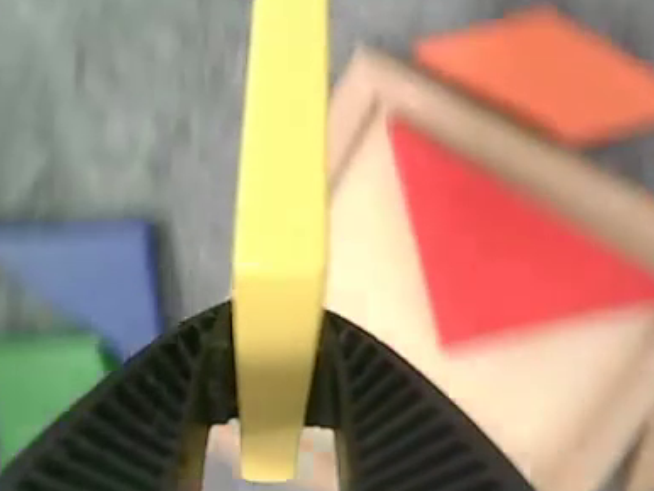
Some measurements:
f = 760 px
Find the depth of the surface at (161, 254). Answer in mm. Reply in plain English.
Relative to the camera, the surface at (161, 254) sits at a depth of 217mm.
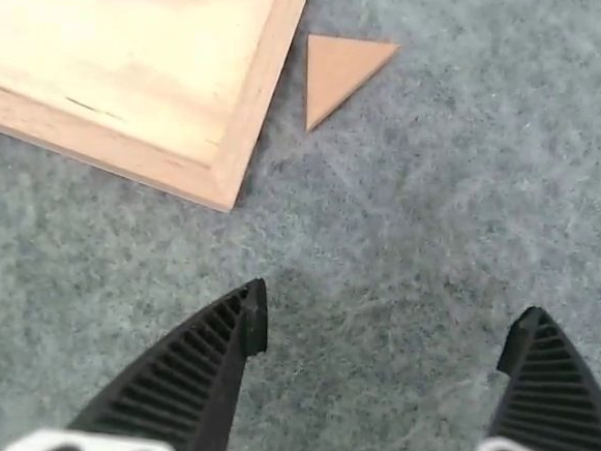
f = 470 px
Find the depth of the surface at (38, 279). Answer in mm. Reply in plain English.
Relative to the camera, the surface at (38, 279) sits at a depth of 139mm.
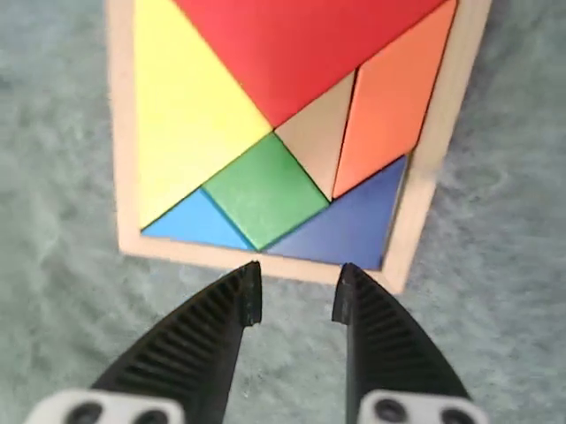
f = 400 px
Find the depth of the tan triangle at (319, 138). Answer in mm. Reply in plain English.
Relative to the camera, the tan triangle at (319, 138) sits at a depth of 152mm.
